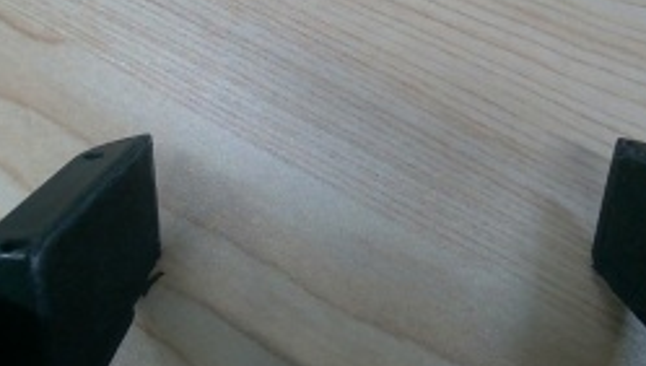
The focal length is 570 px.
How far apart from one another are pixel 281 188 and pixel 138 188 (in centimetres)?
3.1

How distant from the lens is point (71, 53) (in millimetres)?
120

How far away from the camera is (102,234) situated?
2.89 inches

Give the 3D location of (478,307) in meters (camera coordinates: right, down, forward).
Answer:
(0.027, 0.021, 0.098)

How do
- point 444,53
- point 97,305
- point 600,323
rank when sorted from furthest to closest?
point 444,53 > point 600,323 > point 97,305

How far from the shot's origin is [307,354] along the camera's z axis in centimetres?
9.5

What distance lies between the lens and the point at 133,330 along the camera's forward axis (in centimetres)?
9.8

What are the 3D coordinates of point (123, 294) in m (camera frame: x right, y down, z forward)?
(-0.028, 0.015, 0.080)

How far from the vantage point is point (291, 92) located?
0.116 meters

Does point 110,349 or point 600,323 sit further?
point 600,323

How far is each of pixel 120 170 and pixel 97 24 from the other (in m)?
0.060

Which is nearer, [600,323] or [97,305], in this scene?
[97,305]

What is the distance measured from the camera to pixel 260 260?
0.334 ft

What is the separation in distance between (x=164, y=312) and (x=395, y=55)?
6.9 cm

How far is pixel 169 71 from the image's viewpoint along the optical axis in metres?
0.118

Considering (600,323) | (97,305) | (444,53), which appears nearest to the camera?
(97,305)

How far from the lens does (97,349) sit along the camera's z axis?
74mm

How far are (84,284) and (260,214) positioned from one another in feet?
0.133

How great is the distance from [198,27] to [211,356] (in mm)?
69

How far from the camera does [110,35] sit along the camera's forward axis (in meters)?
0.122

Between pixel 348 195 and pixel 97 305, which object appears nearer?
pixel 97 305

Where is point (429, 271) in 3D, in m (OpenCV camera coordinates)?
(0.019, 0.015, 0.101)
